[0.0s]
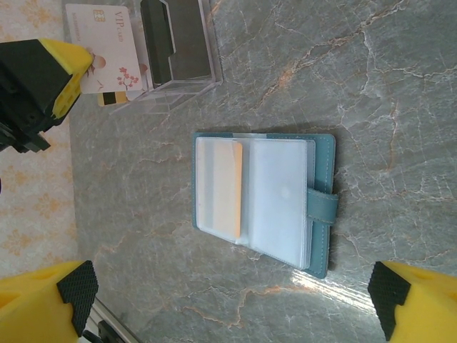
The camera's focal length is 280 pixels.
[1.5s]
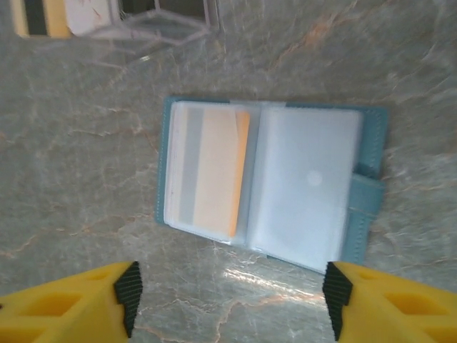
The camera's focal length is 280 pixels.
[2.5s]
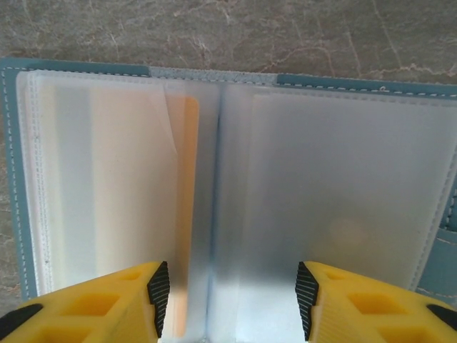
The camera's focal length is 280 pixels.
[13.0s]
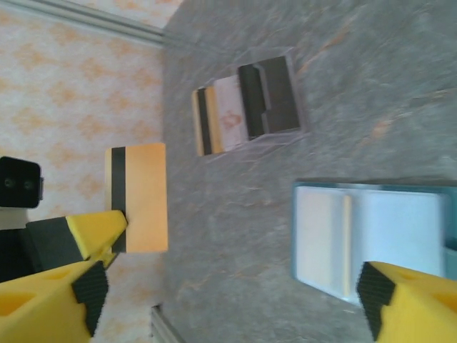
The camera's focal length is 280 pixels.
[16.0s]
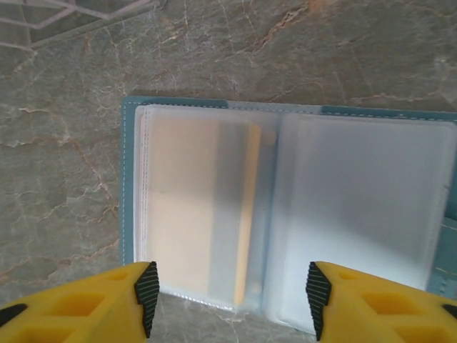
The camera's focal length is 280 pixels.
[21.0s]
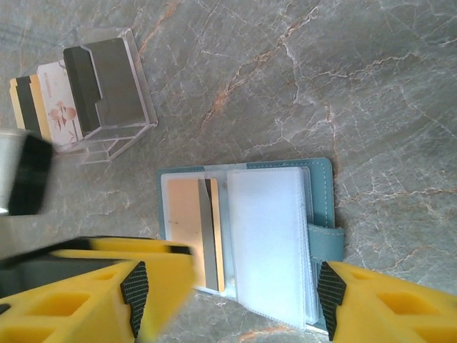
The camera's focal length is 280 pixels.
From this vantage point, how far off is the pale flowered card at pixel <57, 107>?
0.265m
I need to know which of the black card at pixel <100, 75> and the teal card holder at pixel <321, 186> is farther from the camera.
the black card
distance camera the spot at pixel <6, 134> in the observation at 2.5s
0.112m
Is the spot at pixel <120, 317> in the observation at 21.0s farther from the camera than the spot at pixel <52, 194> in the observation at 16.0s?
no
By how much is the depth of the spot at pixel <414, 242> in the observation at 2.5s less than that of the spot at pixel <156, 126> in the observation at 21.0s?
0.171m
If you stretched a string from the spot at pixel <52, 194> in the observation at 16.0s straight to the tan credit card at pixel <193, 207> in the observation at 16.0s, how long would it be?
0.105m
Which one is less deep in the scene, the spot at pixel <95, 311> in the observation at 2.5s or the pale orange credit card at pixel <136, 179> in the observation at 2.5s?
the spot at pixel <95, 311> in the observation at 2.5s
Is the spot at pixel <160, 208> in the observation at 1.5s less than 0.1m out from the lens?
no
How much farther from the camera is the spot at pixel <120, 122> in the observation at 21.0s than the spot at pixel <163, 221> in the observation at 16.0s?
0.108m
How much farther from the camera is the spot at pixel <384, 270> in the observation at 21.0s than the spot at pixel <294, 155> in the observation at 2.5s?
0.067m
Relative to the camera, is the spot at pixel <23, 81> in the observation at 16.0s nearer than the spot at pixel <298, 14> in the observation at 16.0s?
no
